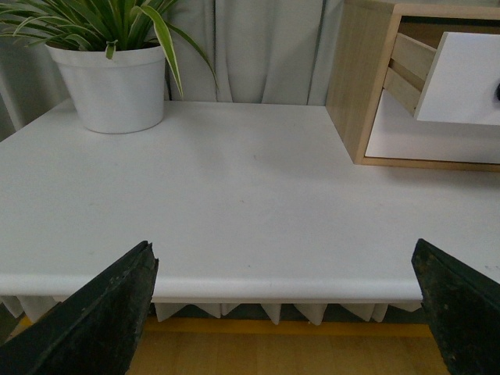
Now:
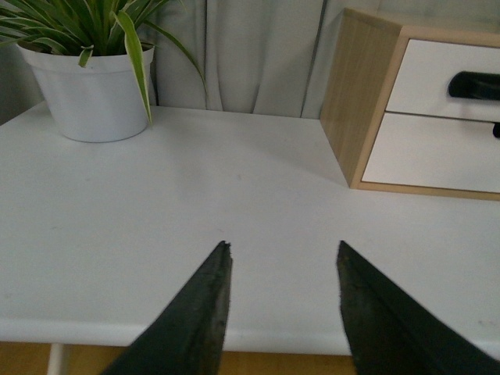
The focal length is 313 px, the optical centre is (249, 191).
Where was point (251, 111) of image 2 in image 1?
[260, 101]
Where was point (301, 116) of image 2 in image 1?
[307, 103]
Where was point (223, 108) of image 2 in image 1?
[233, 100]
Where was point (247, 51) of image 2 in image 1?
[254, 43]
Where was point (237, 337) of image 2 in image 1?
[266, 285]
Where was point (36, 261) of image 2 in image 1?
[81, 231]
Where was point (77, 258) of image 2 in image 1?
[117, 228]
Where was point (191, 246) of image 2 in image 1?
[217, 215]
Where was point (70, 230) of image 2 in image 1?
[107, 206]
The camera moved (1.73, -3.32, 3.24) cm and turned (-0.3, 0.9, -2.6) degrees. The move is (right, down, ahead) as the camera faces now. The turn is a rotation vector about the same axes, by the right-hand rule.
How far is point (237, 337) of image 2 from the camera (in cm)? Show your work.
In image 1: (266, 285)
Lens distortion: small
Corrected for the turn = (266, 285) rotated by (0.3, -0.9, 2.6) degrees = (257, 284)
Disparity in y = 284 - 337 = -53 px
Pixels from centre = 284 - 191 = 93 px
Depth = (focal length * move down - pixels from centre * move ahead) / disparity = (313 * (-3.32) - 93 * 3.24) / (-53) = (-1039.16 - 301.32) / (-53) = -1340.48 / (-53) = 25.3 cm
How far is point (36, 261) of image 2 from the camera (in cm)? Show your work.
In image 1: (81, 231)
Lens distortion: small
Corrected for the turn = (81, 231) rotated by (0.3, -0.9, 2.6) degrees = (73, 222)
Disparity in y = 222 - 261 = -39 px
Pixels from centre = 222 - 191 = 31 px
Depth = (focal length * move down - pixels from centre * move ahead) / disparity = (313 * (-3.32) - 31 * 3.24) / (-39) = (-1039.16 - 100.44) / (-39) = -1139.6 / (-39) = 29.2 cm
